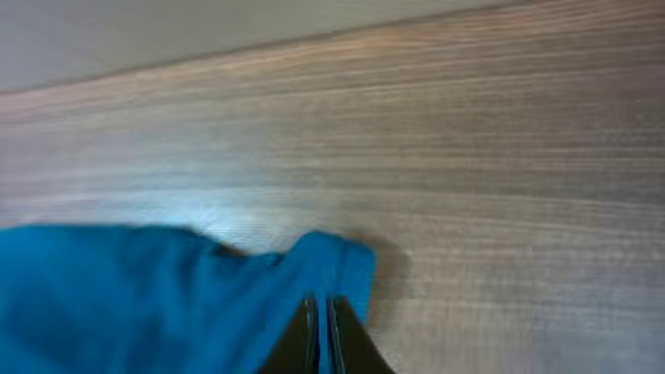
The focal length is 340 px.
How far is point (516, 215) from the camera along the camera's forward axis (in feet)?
0.574

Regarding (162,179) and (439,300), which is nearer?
(439,300)

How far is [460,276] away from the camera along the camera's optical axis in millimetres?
175

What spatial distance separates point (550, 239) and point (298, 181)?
0.139 m

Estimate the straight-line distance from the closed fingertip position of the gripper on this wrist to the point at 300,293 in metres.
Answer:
0.104

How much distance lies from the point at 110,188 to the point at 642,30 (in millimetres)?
340

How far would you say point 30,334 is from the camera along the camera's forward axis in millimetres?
227

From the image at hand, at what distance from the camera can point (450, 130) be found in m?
0.192

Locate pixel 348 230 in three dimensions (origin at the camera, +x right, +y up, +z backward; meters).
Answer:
(0.011, -0.025, -0.194)

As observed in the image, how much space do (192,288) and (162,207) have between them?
60 mm

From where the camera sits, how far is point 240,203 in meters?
0.213

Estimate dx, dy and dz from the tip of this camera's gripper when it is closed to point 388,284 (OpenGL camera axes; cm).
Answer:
(3.2, -1.9, -8.8)

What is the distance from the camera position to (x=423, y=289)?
0.586 ft

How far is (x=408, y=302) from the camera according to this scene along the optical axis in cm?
17.9

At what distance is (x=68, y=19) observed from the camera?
19.8 cm

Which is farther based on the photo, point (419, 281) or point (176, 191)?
point (176, 191)

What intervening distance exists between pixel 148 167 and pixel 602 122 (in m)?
0.278

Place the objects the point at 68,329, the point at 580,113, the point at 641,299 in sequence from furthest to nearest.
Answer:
the point at 68,329 → the point at 580,113 → the point at 641,299

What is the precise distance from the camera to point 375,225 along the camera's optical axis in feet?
0.626

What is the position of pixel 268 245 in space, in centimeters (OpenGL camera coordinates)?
(-3.7, -3.6, -20.3)

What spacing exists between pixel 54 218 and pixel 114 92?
0.104 m

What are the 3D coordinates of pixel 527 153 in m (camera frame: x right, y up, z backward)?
(0.106, 0.018, -0.180)

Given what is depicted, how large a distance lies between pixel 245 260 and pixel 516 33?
0.208m

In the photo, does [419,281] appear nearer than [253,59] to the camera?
Yes

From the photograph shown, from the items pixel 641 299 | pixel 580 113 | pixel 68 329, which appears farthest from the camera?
pixel 68 329

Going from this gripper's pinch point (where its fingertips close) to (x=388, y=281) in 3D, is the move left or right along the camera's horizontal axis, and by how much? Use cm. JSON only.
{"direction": "right", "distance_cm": 3.2}

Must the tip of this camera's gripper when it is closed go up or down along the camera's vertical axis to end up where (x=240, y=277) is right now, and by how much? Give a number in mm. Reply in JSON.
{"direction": "down", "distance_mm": 20}
